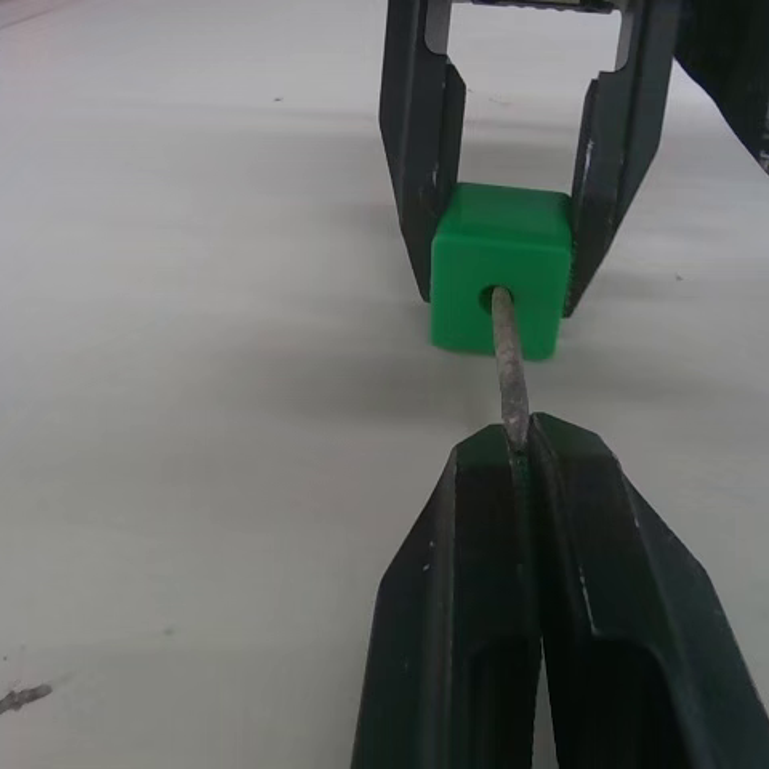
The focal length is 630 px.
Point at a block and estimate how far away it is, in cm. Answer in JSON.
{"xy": [503, 236], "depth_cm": 12.7}
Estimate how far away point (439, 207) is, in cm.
13.2
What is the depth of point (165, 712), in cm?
8.3
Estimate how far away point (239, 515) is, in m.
0.107
